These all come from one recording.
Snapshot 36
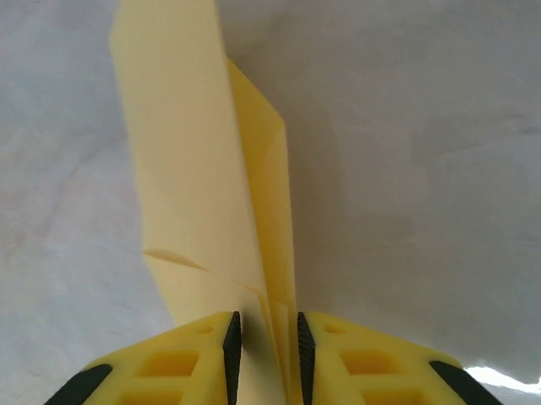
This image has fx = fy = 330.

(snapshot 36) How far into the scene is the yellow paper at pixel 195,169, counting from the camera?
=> 5.1 inches.
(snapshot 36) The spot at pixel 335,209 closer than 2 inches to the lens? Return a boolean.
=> False
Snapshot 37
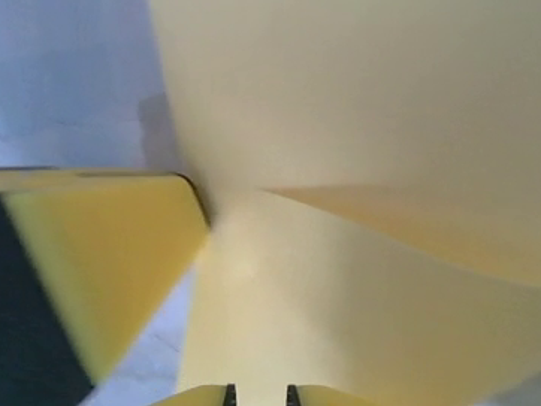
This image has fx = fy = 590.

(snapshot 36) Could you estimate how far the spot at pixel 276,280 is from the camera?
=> 4.5 inches.
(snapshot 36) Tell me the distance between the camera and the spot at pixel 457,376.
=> 2.3 inches.
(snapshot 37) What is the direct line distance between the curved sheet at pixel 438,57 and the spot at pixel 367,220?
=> 1.2 inches.
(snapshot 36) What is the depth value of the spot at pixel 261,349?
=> 4.0 inches.
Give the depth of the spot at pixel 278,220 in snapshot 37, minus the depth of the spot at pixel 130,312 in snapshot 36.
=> -2.2 inches.
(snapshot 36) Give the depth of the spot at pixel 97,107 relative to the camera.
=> 6.3 inches.
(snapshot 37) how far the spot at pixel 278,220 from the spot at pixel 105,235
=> 1.3 inches.
